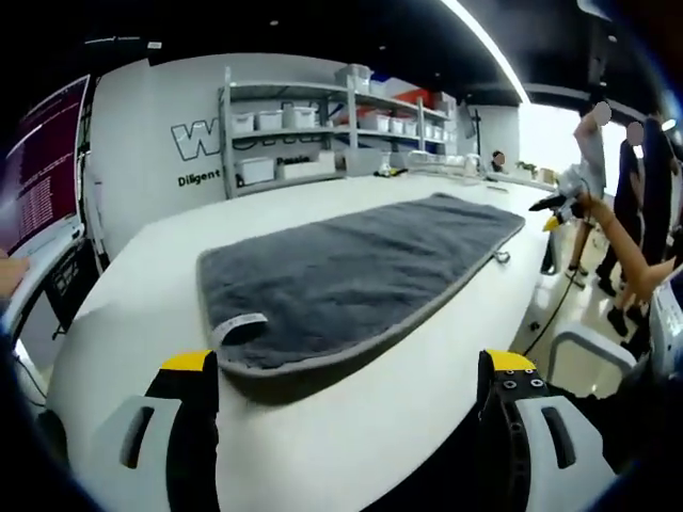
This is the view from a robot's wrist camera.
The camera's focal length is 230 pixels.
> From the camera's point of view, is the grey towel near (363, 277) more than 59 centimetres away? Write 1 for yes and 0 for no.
0
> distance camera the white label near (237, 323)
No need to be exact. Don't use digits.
Seventeen centimetres
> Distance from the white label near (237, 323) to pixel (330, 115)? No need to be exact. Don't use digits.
Three hundred forty-five centimetres
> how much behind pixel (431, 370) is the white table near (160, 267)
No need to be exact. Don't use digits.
Nineteen centimetres
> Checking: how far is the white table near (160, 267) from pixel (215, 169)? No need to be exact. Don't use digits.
Two hundred forty-seven centimetres
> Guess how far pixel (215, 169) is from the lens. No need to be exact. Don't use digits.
Two hundred twenty-two centimetres
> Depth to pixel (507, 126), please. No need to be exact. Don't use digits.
Four hundred thirteen centimetres
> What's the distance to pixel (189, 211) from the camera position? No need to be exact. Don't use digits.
Eighty-eight centimetres
